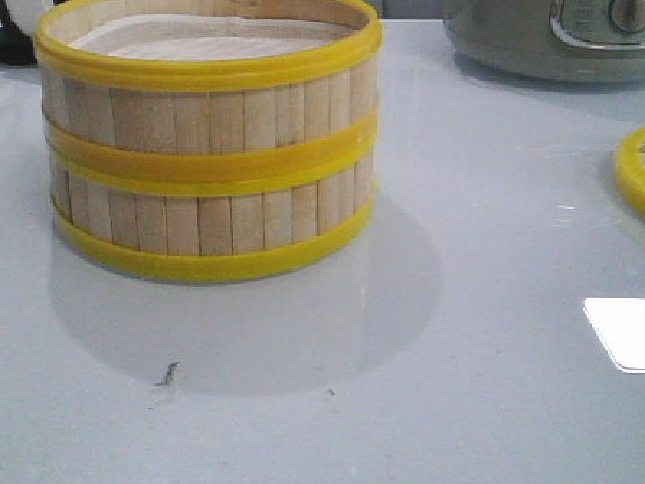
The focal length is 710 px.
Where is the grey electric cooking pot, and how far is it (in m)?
(519, 10), 0.668 m
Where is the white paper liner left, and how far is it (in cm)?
(163, 35), 54.1 cm
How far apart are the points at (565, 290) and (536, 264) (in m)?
0.028
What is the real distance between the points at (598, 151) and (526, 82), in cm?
15.2
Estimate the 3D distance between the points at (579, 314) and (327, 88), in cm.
18.0
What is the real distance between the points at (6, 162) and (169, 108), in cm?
24.7
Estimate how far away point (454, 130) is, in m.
0.608
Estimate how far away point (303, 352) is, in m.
0.354
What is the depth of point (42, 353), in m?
0.353
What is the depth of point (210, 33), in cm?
55.3
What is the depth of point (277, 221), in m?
0.395
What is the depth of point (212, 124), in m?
0.368
